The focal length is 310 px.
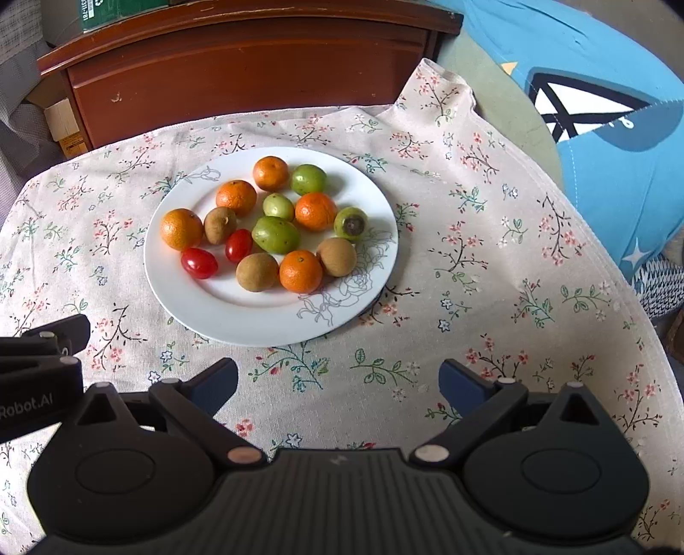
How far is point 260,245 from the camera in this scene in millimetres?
225

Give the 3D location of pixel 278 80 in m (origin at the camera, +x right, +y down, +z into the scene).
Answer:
(-0.068, -0.239, 0.307)

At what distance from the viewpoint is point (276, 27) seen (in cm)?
24.6

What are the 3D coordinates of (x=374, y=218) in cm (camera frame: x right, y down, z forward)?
(3.1, -5.7, 25.8)

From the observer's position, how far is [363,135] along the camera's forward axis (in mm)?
336

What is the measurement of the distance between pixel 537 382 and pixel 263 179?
27.9 centimetres

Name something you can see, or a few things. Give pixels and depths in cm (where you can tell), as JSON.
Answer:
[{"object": "white plate", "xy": [240, 316], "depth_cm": 20.2}, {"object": "brown wooden cabinet", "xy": [240, 72], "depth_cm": 28.6}, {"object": "blue cushion", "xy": [607, 115]}]

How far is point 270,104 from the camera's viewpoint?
13.19 inches

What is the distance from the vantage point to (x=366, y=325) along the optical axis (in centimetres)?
21.5

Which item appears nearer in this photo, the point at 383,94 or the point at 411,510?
the point at 411,510

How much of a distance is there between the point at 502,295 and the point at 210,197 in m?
0.265

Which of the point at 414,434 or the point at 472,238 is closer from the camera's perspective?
the point at 414,434

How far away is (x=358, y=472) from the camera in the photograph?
52mm

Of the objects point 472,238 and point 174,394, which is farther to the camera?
point 472,238

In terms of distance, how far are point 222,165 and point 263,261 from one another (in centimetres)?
13.7

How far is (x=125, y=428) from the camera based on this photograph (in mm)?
56

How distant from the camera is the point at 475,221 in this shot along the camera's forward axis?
0.287m

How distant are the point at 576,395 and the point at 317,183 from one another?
0.236m
